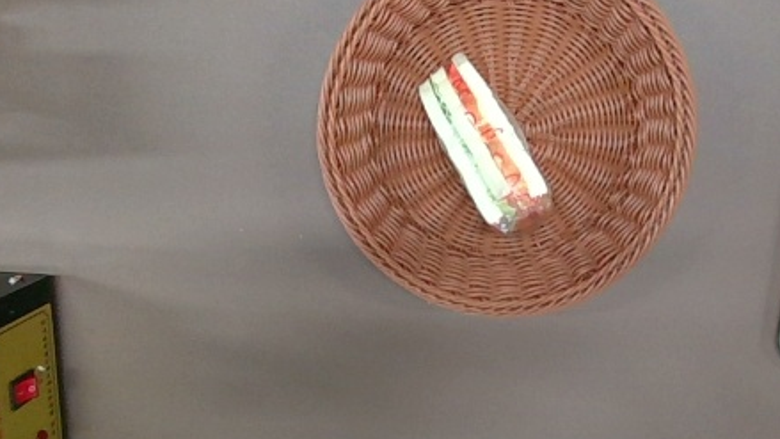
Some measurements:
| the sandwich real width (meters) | 0.051 |
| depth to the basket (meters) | 0.559 |
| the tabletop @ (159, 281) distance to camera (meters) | 0.623 |
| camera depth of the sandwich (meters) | 0.496 |
